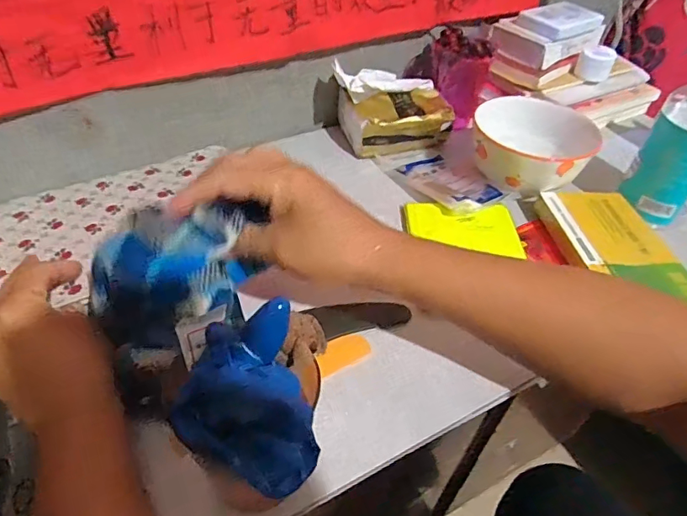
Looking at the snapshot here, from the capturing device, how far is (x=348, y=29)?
54.7 centimetres

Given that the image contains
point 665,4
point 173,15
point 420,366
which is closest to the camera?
point 420,366

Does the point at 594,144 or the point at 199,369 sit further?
the point at 594,144

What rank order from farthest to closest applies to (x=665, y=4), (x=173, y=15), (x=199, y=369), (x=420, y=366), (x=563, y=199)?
(x=665, y=4) → (x=563, y=199) → (x=173, y=15) → (x=420, y=366) → (x=199, y=369)

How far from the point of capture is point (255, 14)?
482 millimetres

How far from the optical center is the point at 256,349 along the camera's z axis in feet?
0.783

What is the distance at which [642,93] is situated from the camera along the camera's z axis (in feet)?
2.265

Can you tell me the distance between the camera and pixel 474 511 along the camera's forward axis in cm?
92.6

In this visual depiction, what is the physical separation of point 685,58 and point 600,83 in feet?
0.819

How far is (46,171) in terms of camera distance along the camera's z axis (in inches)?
18.97

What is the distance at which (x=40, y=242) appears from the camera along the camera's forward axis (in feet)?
1.397

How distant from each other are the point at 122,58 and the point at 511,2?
506mm

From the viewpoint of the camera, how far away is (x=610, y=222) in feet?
1.567

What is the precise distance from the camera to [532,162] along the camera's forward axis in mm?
483

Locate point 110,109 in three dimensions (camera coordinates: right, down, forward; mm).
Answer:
(-240, -152, 489)

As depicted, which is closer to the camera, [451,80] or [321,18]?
[321,18]

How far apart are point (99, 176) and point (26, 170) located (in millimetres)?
67

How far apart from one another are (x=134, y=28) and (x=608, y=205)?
491 mm

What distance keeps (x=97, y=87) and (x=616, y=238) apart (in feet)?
1.679

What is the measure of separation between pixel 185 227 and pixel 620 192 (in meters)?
0.452

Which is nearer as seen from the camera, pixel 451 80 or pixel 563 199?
pixel 563 199

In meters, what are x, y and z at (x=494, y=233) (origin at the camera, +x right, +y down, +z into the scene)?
(0.146, -0.024, 0.474)

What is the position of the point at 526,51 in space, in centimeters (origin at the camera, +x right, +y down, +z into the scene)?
(23.4, -26.3, 62.3)
